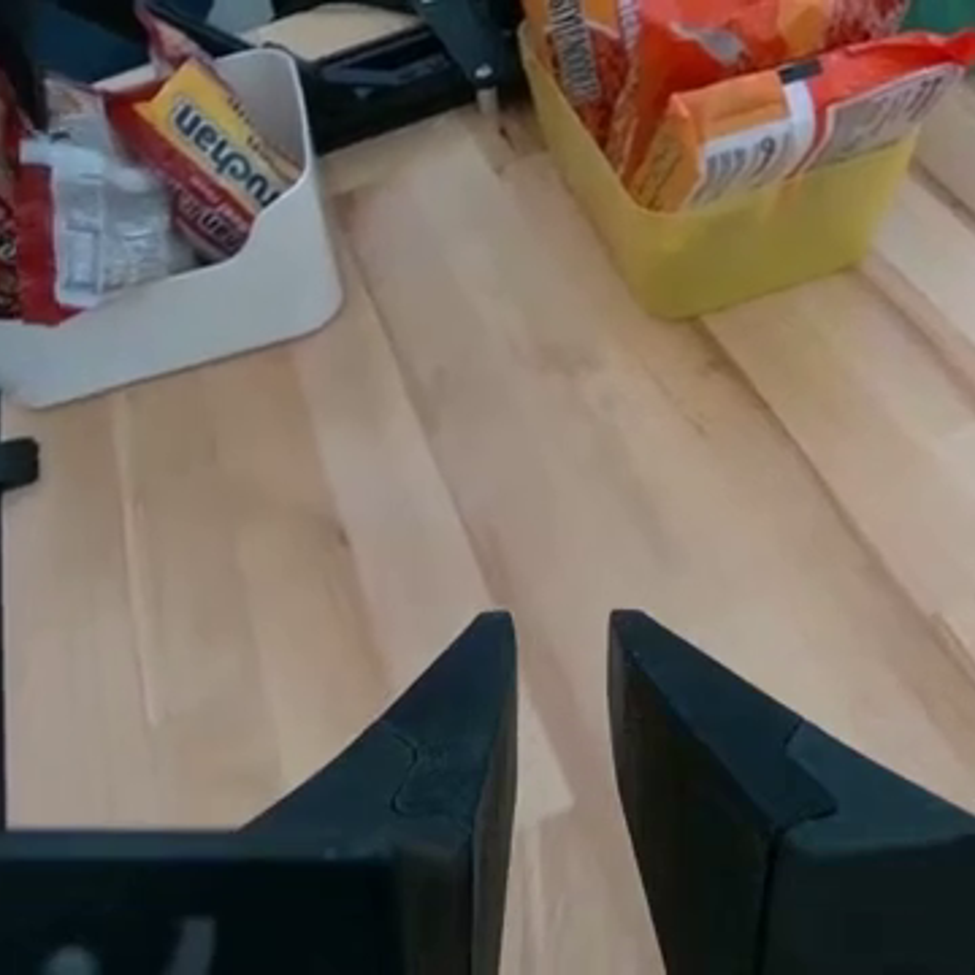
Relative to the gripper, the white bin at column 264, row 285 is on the left.
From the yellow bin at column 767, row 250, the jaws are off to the left as seen in the photo.
